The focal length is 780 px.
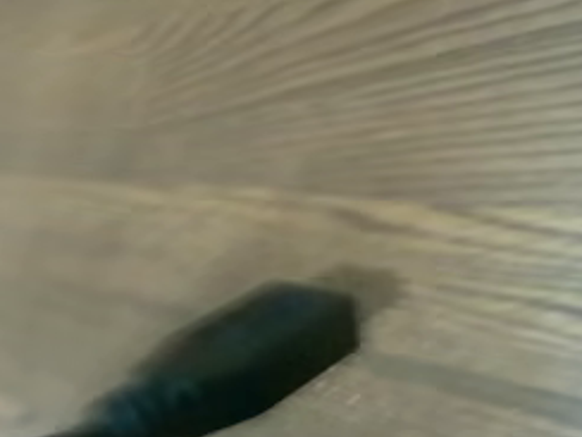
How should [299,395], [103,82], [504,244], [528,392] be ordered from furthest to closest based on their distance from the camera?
[103,82]
[299,395]
[504,244]
[528,392]

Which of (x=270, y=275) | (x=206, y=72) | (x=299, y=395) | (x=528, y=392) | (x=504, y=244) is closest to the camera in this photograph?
(x=528, y=392)

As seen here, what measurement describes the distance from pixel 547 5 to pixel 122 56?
32.9 centimetres

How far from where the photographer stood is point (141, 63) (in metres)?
0.555

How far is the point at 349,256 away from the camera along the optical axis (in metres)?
0.393

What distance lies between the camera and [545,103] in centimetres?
34.5

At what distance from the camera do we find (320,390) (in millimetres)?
385

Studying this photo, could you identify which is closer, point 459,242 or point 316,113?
point 459,242

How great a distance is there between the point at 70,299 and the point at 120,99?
0.484 feet

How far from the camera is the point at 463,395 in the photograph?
0.336 metres

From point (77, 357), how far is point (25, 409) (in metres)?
0.062

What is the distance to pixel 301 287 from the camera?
407 mm

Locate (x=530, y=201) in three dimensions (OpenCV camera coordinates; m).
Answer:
(0.104, -0.008, 0.338)

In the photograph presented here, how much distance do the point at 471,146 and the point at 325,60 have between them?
4.46 inches

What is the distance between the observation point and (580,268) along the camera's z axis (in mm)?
318

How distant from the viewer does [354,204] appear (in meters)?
0.400

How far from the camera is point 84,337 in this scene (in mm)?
514

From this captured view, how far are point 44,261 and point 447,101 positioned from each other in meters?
0.333

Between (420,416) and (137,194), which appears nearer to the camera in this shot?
(420,416)

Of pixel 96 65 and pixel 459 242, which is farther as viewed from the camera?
pixel 96 65

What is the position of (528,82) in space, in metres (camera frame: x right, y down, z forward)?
(0.109, -0.063, 0.353)

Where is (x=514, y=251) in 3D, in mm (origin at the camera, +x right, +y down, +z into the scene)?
(96, 14, 338)

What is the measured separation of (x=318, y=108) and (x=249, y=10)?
104 millimetres
